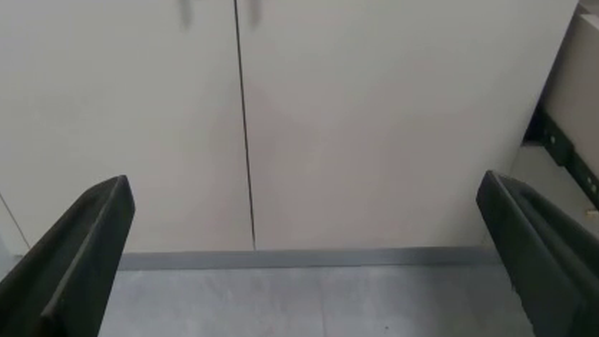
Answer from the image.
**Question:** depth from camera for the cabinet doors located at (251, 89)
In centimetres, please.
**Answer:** It's about 64.2 centimetres away.

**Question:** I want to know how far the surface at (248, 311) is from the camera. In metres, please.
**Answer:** 0.883 metres.

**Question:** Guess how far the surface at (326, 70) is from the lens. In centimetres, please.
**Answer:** About 63.2 centimetres.

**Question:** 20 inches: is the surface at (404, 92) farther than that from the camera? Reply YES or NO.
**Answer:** YES

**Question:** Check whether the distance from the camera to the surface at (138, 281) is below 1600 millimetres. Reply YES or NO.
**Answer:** YES

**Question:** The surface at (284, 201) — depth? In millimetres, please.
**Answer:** The surface at (284, 201) sits about 781 millimetres away.

